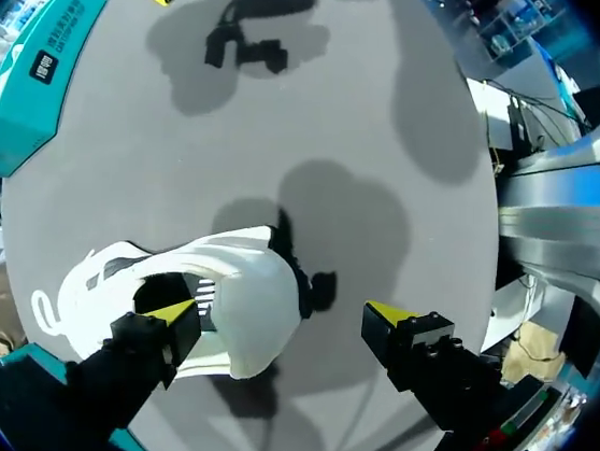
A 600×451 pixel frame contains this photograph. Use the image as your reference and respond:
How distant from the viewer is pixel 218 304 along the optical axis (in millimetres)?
86

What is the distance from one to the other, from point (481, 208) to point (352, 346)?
0.216 m

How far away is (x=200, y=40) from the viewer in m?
0.182

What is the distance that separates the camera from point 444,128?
0.659 feet

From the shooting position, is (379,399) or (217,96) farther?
(379,399)

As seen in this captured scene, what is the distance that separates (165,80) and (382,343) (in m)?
0.298

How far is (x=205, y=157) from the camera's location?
0.628 feet

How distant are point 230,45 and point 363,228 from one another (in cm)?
24.2

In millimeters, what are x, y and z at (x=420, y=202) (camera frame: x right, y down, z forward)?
(120, -22, 203)

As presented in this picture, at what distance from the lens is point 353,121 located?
0.196m

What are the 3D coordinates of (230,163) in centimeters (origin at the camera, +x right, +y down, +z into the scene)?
(-6.2, -5.6, 19.3)

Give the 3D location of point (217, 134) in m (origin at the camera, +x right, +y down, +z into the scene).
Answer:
(-0.076, -0.085, 0.191)

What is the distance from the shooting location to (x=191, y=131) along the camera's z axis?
18.9 cm

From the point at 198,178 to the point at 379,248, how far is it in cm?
17.9

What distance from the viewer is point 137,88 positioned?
181mm

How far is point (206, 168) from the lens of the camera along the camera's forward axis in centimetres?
19.2

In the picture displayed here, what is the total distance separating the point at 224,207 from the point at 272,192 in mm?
45

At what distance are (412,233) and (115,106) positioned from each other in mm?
368

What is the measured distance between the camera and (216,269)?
0.106 meters

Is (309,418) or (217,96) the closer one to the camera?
(217,96)
